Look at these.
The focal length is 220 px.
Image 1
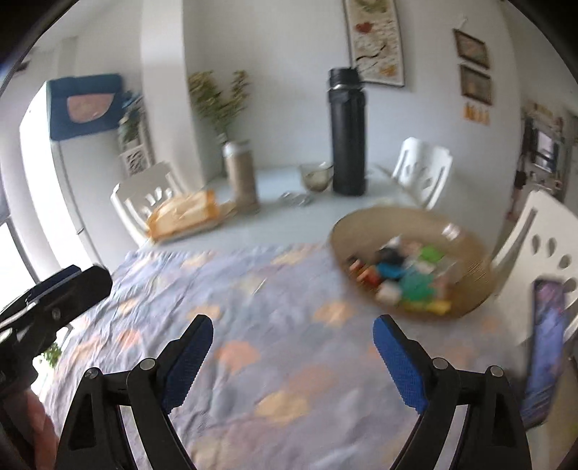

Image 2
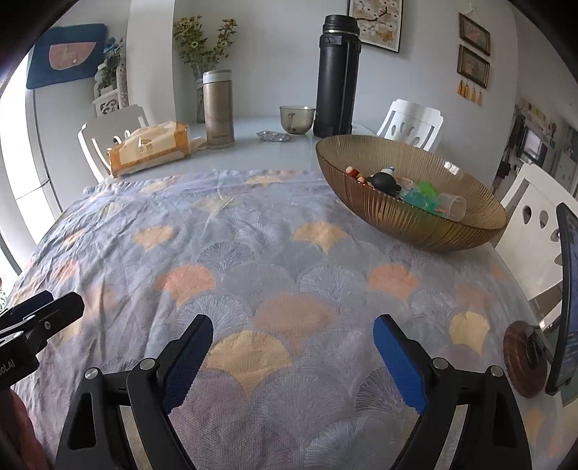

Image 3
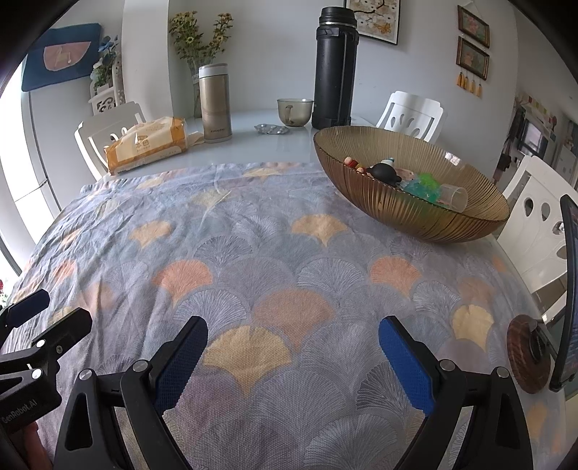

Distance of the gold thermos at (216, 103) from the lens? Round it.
39 cm

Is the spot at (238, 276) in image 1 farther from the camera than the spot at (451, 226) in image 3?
yep

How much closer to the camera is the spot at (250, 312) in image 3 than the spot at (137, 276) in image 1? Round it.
24 cm

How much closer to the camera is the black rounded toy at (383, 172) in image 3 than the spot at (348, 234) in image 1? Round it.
9 cm

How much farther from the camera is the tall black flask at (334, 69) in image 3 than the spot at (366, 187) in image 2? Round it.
23 cm

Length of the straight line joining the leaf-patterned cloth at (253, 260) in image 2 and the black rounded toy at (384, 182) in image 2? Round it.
21 cm

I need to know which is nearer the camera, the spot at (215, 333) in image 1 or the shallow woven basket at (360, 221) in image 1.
the spot at (215, 333) in image 1

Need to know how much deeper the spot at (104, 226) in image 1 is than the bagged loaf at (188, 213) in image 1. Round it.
33 cm

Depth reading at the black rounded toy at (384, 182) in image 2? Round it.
27 cm

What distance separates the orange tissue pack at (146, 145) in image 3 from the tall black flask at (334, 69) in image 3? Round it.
47 cm

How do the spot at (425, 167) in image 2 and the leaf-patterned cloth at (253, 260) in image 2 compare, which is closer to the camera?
the leaf-patterned cloth at (253, 260) in image 2

